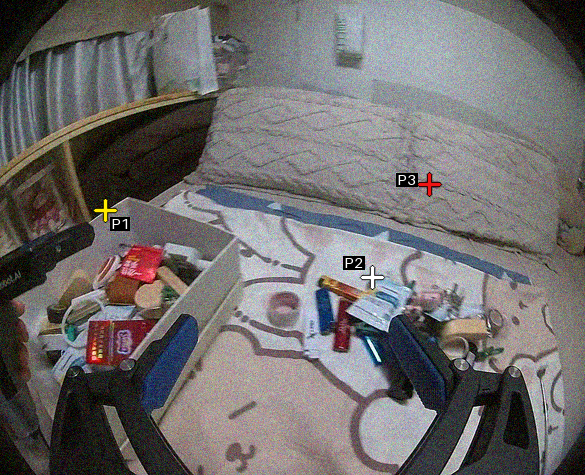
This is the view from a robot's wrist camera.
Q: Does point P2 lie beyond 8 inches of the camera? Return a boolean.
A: true
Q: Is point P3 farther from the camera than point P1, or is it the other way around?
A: point P3
